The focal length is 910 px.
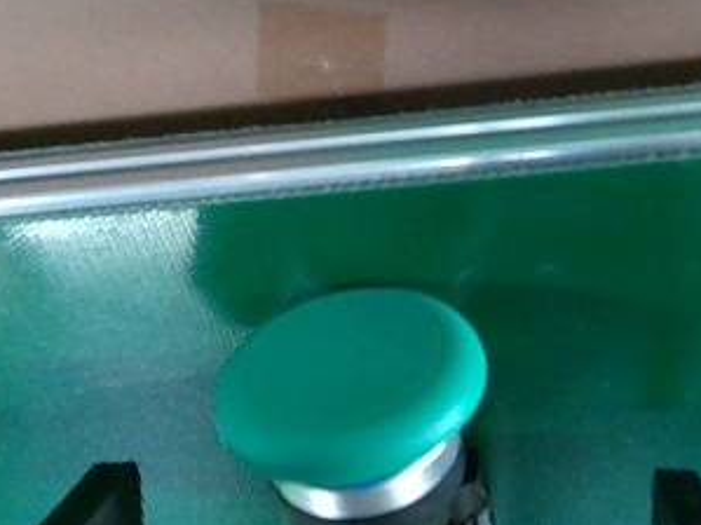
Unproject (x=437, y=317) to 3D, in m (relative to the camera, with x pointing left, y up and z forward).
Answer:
(-0.014, -0.008, 0.141)

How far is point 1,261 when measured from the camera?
0.527 feet

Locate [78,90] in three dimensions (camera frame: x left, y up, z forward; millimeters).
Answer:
(64, 41, 222)

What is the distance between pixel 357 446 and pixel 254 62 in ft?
0.355

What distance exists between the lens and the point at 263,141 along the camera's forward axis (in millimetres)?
155

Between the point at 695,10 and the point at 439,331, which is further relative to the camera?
the point at 695,10

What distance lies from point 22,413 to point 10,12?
9.6 cm

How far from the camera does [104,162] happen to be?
16.3 centimetres

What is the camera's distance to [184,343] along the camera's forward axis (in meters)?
0.161

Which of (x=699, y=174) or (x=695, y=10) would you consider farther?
(x=695, y=10)

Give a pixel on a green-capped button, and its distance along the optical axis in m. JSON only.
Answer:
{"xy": [352, 385], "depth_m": 0.136}

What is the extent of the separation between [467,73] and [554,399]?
0.081 metres

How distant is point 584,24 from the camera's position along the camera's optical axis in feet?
0.613

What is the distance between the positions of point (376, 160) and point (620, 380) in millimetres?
54

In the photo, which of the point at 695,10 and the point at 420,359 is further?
the point at 695,10

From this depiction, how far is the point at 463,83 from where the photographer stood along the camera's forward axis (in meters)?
0.199

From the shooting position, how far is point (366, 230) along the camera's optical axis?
14.2 cm

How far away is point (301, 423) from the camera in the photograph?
0.134 meters
